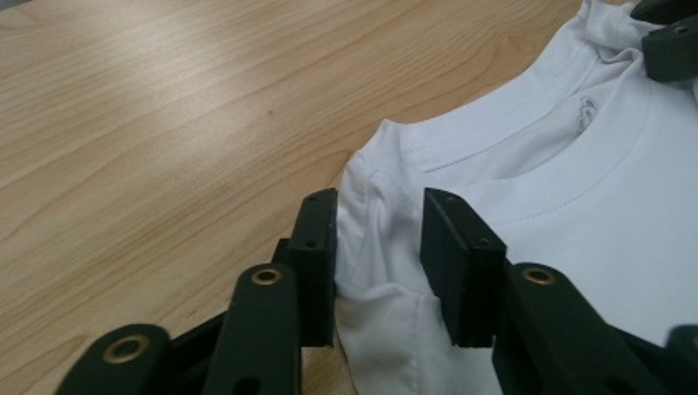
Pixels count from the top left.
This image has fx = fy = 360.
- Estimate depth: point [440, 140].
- 12.4 centimetres
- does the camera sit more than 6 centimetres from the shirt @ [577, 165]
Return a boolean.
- True
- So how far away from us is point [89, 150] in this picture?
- 13.4 centimetres
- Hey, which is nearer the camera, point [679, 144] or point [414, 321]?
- Point [414, 321]
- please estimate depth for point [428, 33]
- 17.2 centimetres
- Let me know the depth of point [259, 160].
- 13.1 centimetres
